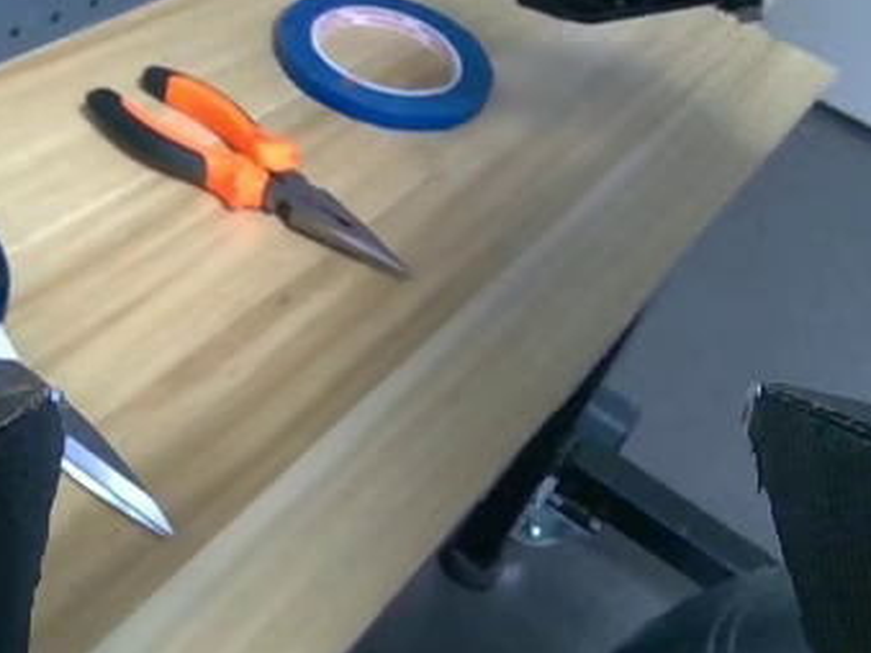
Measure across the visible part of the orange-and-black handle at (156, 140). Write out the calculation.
Physical size ≈ 8.7 cm
Edge pixels: (88, 107), (265, 195)
Size in the image = √((265 − 88)² + (195 − 107)²) = 198 px
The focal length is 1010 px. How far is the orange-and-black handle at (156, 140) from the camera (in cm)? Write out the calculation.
Distance = focal length × physical size ÷ size in the image = 1010 × 8.7 ÷ 198 = 44.4 cm
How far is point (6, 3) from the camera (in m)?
0.44
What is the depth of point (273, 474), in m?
0.34
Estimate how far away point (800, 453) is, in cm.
9.7
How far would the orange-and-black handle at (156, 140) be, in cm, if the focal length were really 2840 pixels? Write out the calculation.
Distance = focal length × physical size ÷ size in the image = 2840 × 8.7 ÷ 198 = 124.8 cm
